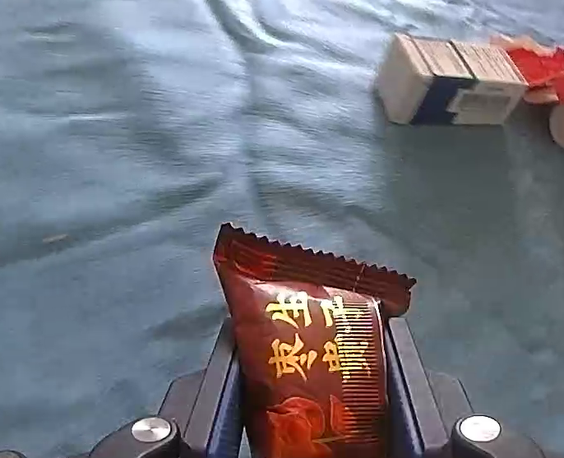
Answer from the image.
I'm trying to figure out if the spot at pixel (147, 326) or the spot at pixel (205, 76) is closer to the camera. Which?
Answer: the spot at pixel (147, 326)
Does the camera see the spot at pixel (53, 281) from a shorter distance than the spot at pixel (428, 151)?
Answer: yes
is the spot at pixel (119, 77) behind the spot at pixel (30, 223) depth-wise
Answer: yes
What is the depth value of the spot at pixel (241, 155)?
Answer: 8.7 inches
